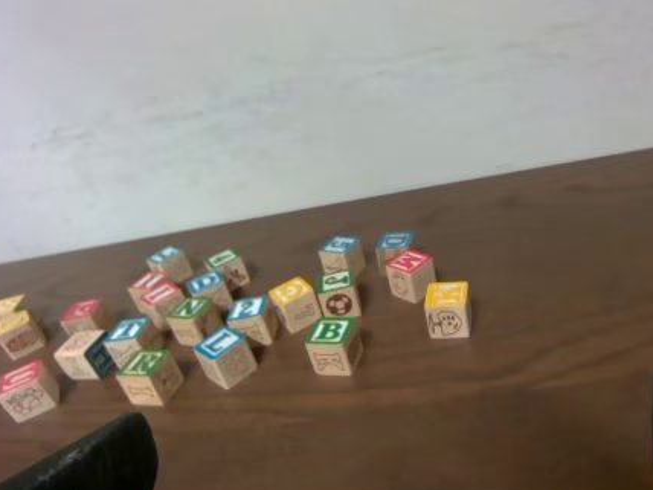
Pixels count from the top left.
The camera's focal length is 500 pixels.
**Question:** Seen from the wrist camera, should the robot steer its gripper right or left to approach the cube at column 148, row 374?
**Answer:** left

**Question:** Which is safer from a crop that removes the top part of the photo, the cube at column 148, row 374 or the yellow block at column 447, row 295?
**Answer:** the cube

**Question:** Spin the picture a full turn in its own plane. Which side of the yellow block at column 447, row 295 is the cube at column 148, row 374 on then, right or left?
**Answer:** left

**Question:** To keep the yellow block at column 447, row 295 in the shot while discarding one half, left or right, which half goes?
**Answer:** left

